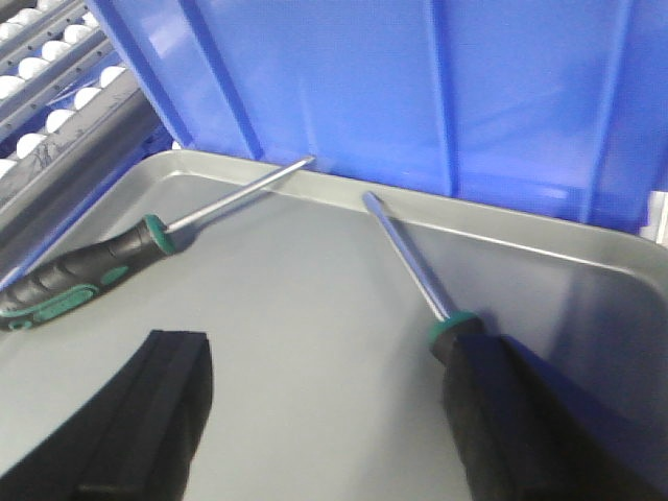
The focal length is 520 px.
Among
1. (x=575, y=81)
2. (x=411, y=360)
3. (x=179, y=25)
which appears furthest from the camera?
(x=179, y=25)

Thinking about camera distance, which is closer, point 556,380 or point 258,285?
point 556,380

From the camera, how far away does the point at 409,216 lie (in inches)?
11.35

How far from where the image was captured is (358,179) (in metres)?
0.314

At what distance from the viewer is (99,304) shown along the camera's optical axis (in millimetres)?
310

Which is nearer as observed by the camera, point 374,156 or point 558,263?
point 558,263

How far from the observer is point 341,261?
0.928 ft

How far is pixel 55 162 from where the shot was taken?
393mm

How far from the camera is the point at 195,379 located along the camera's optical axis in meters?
0.096

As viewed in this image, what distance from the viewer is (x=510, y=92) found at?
0.214 metres

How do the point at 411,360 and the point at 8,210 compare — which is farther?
the point at 8,210

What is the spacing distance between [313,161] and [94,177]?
20.0cm

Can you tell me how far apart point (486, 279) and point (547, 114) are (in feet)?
0.272

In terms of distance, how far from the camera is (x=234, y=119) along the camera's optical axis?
12.47 inches

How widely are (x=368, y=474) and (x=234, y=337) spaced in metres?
0.099

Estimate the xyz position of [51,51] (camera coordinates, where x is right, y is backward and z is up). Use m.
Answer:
(-0.337, -0.611, 0.217)

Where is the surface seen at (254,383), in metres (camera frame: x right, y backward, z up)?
(-0.039, -0.248, -0.072)

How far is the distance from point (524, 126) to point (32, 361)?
288mm

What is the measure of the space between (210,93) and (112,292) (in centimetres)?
13.7

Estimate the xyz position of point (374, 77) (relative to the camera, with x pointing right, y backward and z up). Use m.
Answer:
(0.018, -0.245, 0.075)

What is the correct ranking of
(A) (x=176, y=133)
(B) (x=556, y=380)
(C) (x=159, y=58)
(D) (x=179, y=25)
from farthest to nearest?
(A) (x=176, y=133) → (C) (x=159, y=58) → (D) (x=179, y=25) → (B) (x=556, y=380)

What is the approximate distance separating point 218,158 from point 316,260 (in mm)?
116

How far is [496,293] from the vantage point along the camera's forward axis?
247mm
